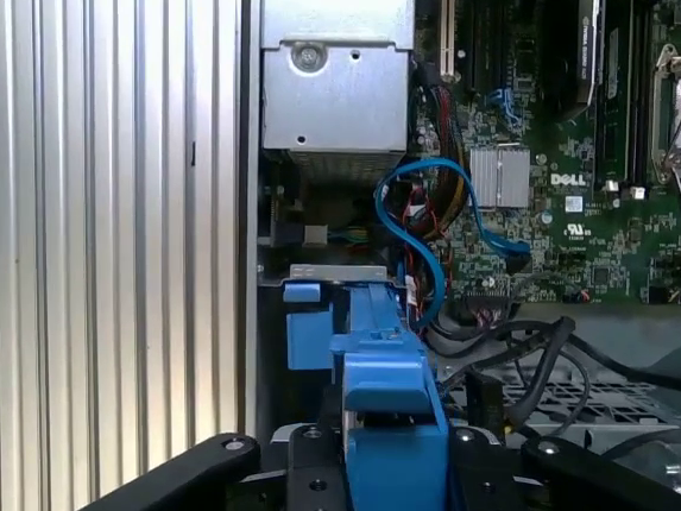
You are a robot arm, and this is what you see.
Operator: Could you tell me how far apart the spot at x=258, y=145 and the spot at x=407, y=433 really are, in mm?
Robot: Straight line: 140 mm.
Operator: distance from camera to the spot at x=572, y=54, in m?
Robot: I'd say 0.284 m.
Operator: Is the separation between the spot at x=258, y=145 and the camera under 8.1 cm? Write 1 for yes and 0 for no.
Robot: 0
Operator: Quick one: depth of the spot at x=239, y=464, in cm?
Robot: Roughly 9.8 cm from the viewpoint.
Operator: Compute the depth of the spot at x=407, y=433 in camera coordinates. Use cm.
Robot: Roughly 10.3 cm.
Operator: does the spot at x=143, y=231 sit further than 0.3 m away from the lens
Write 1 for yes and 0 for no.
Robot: 1
